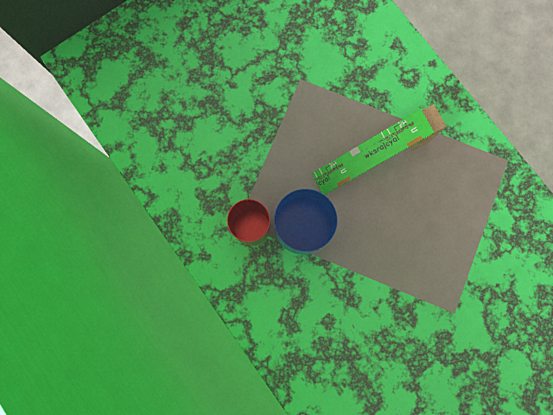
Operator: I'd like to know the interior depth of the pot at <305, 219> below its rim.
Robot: 84 millimetres
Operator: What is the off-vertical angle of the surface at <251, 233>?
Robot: 90 degrees
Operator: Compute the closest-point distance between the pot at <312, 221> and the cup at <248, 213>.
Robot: 7 millimetres
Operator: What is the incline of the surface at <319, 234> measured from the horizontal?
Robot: 0 degrees
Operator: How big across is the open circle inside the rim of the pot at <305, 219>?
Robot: 109 millimetres
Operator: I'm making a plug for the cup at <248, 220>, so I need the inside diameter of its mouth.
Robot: 70 millimetres
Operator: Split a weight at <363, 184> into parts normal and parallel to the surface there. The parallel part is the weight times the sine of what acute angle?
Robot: 0 degrees
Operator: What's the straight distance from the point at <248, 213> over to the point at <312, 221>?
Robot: 124 millimetres
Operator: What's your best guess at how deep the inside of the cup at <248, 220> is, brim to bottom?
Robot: 109 millimetres
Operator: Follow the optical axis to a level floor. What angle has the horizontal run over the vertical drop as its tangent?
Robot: 9 degrees
